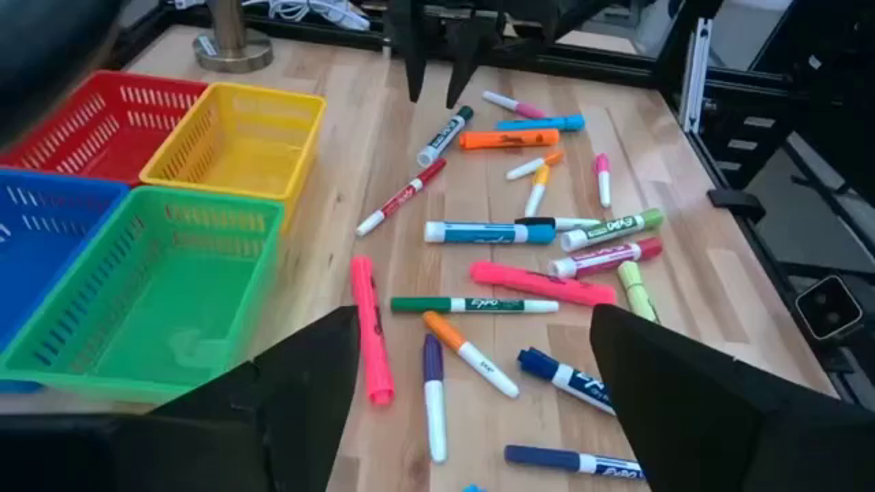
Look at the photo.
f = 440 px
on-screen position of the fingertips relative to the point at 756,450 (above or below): Above.
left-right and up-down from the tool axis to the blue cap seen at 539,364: 0.060 m to the right; 0.130 m down.
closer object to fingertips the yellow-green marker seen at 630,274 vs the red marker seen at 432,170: The yellow-green marker.
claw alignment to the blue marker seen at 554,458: 0.061 m to the right; 0.164 m down.
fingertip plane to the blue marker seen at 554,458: 0.120 m.
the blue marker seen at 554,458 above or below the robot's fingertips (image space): Below.
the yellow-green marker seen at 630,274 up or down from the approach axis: Down.
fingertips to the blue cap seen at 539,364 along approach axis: 0.174 m.
